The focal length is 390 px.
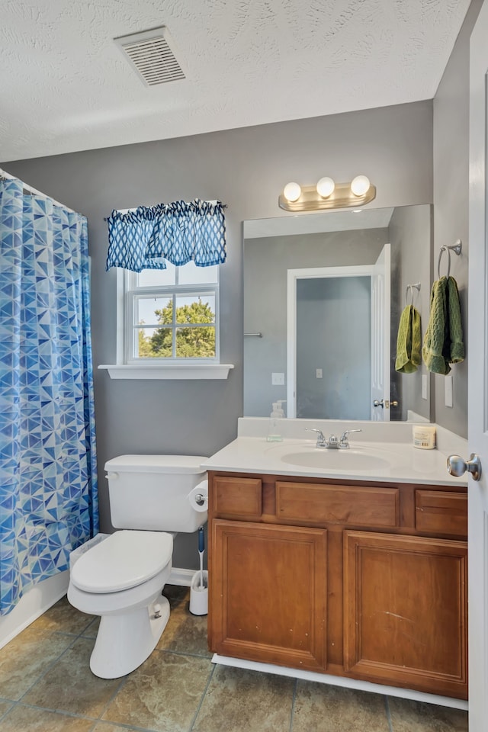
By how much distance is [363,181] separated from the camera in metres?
1.86

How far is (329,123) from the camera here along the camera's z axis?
6.45 ft

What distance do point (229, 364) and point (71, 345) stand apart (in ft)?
2.75

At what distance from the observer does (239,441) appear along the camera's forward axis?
1957mm

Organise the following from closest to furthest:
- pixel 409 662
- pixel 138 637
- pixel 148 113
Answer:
pixel 409 662, pixel 138 637, pixel 148 113

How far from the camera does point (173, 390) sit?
217cm

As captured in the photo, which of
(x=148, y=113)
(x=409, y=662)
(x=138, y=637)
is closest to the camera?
(x=409, y=662)

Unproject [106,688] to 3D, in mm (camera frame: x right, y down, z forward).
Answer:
(-528, 1235, 1491)

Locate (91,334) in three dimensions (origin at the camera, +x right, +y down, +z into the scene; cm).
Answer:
(-90, -19, 228)

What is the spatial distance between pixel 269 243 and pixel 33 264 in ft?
3.79

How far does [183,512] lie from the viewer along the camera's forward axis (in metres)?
1.94

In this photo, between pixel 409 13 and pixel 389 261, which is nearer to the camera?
pixel 409 13

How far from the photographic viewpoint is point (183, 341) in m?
2.24

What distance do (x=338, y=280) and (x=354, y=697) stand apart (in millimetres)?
1723

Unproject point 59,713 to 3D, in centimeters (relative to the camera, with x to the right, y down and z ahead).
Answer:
(-66, 123, 138)

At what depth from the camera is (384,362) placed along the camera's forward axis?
1.89 metres

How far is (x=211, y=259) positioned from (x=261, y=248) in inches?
10.6

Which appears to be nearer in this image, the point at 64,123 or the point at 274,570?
the point at 274,570

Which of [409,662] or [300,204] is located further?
[300,204]

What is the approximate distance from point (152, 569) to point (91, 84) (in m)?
2.10

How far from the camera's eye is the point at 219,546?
5.01 ft

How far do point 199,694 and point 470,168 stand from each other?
1.97 metres

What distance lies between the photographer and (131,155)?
7.29ft
